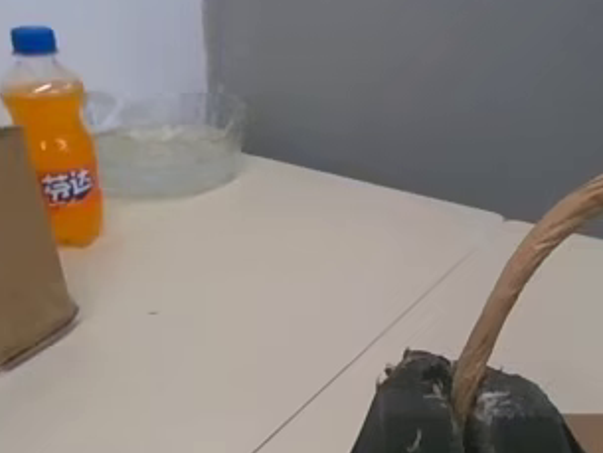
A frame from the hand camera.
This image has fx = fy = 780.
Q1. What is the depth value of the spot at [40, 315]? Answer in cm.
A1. 48.8 centimeters.

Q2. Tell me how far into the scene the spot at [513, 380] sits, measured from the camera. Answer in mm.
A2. 81 millimeters.

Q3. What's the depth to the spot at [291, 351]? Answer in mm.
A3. 486 millimeters.

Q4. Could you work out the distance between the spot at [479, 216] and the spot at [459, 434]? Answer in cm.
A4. 63.1 centimeters.

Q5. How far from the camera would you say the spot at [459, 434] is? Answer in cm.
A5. 7.3 centimeters.

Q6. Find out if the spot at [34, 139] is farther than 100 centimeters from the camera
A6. Nope.

